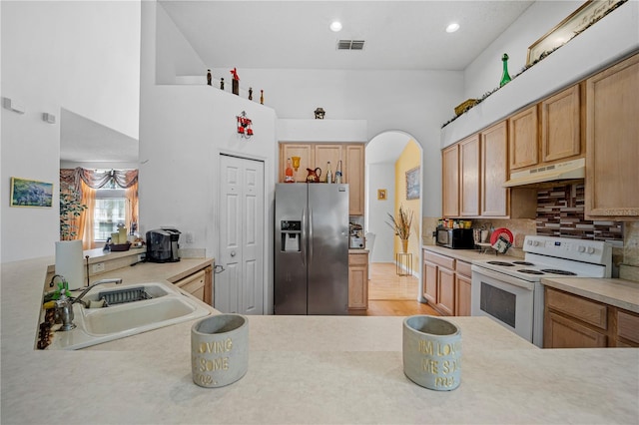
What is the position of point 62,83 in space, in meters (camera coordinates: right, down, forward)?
(-2.29, -1.15, 2.44)

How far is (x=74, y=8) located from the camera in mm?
2492

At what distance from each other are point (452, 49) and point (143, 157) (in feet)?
13.4

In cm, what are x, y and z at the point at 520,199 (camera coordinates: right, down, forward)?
(204, -14, 278)

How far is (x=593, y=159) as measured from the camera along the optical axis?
76.0 inches

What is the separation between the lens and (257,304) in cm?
340

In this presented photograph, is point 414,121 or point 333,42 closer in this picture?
point 333,42

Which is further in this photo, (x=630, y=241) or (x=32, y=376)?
(x=630, y=241)

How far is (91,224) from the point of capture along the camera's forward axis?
21.7ft

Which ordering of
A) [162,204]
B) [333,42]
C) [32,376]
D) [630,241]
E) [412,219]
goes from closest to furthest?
[32,376] → [630,241] → [162,204] → [333,42] → [412,219]

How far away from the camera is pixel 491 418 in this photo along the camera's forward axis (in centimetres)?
39

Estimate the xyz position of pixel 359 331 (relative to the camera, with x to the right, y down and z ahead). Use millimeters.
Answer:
(167, 494, 1134)

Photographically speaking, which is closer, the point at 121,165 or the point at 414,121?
the point at 414,121

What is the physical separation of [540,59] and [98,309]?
12.1 ft

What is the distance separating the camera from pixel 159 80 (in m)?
2.97

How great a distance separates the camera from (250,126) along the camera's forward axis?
10.6 ft

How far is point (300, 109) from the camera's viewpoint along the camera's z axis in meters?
4.20

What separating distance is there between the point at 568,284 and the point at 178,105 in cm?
371

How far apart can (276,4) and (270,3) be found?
0.06m

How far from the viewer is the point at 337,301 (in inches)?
134

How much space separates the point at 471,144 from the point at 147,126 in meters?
3.75

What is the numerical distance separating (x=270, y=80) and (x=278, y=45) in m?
0.64

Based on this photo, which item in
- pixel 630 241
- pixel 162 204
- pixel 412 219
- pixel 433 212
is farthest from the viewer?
pixel 412 219
